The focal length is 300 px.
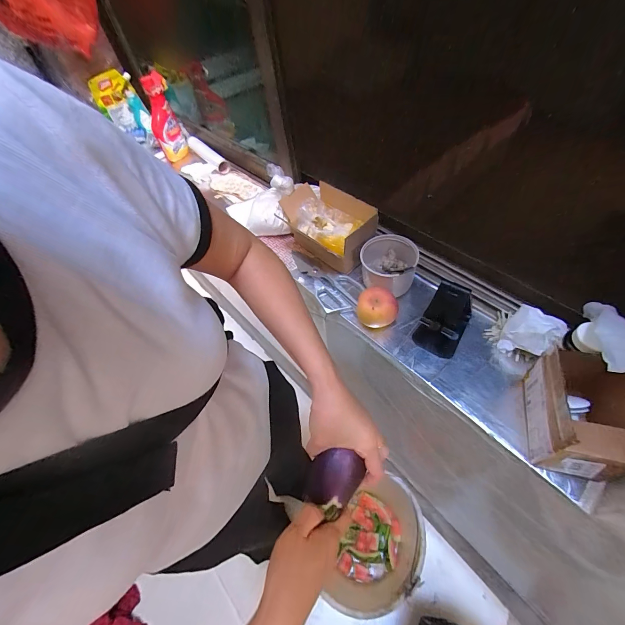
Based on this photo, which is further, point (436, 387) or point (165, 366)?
point (436, 387)

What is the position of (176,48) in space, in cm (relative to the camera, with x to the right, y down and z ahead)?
(-43.3, -85.3, 96.1)

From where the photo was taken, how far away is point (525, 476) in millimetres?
784

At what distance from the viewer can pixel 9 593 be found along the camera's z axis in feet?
0.514

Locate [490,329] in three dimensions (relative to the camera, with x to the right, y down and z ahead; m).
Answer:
(0.318, 0.028, 0.527)

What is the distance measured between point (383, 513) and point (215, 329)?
1.030 m

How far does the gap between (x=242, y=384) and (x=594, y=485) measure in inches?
18.60

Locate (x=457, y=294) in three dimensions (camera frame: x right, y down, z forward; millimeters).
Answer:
(224, -29, 454)

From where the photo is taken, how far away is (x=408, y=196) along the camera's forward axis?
60.9 cm

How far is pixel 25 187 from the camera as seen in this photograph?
16.2cm

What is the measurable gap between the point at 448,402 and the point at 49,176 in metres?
0.521

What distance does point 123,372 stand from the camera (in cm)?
19.4

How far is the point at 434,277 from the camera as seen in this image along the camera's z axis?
60.7 centimetres

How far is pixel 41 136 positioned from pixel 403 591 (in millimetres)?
1057

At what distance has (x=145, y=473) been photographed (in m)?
0.219

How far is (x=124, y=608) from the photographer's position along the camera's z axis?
98.0 cm

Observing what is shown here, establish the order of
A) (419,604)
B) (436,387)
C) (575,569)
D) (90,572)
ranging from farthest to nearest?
(419,604)
(575,569)
(436,387)
(90,572)

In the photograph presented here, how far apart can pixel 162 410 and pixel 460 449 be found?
0.927 m

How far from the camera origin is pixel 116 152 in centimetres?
20.3

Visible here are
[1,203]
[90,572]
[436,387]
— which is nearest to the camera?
[1,203]

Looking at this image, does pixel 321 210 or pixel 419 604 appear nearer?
pixel 321 210

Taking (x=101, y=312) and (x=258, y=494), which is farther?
(x=258, y=494)

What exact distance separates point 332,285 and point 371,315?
12.8 centimetres
